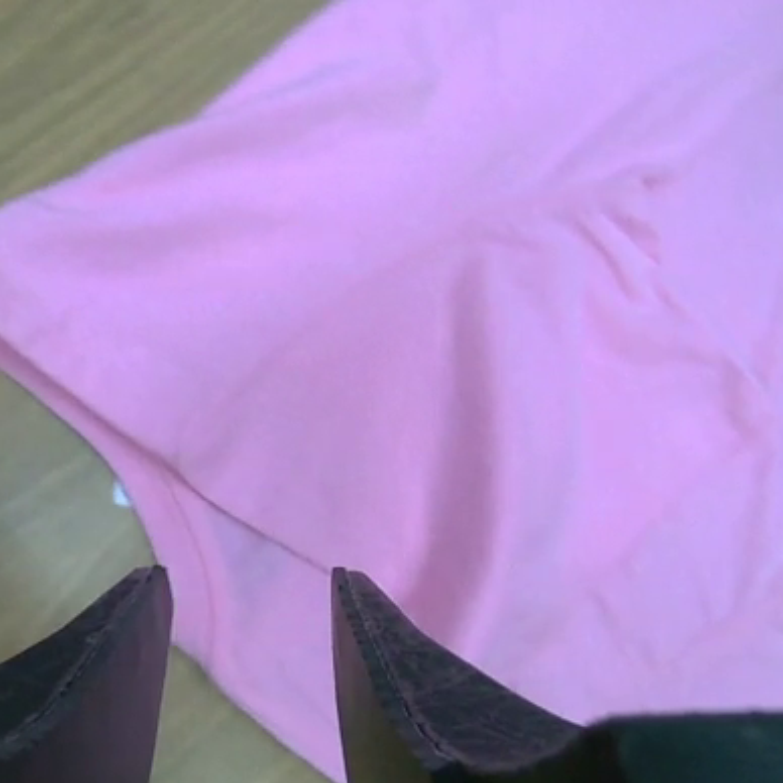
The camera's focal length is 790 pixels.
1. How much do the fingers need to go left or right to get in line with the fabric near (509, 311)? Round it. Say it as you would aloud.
right: ten centimetres
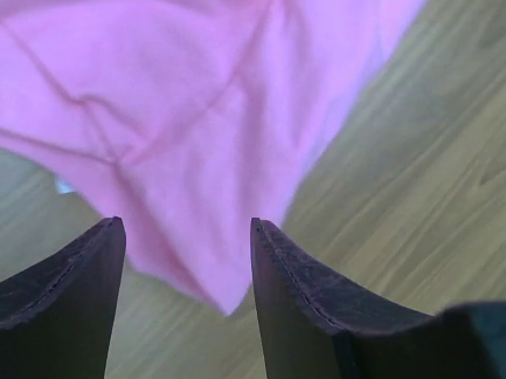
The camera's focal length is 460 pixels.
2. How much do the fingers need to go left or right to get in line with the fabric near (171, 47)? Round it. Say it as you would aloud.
left: one centimetre
